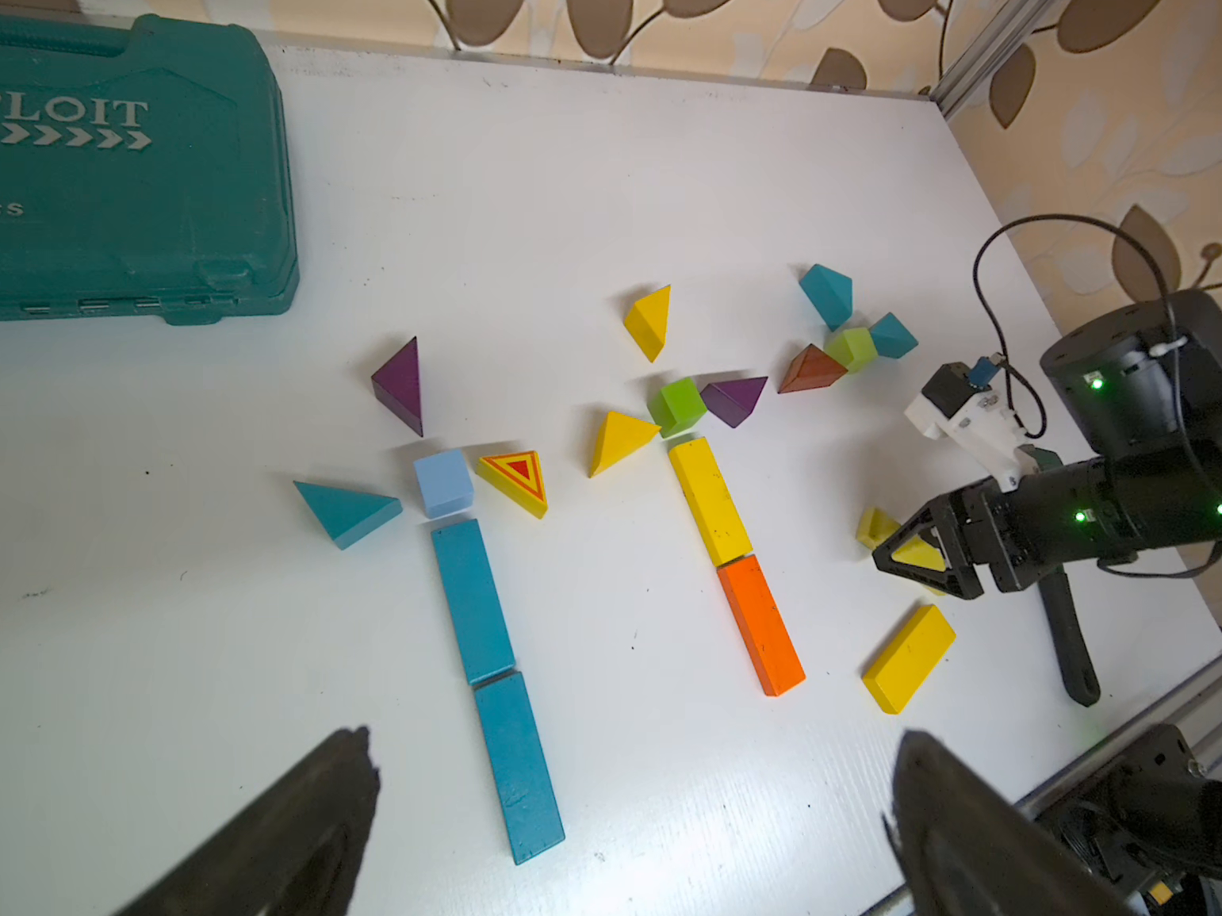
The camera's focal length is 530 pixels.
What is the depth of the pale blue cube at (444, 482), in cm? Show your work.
Physical size ≈ 3.7 cm
Edges: (436, 454), (454, 514)
Apparent size = √((454 − 436)² + (514 − 454)²) = 63 px
Distance from the camera = focal length × physical size / apparent size = 530 × 3.7 / 63 = 31.1 cm
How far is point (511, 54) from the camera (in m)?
0.524
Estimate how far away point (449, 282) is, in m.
0.406
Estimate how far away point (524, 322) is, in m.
0.415
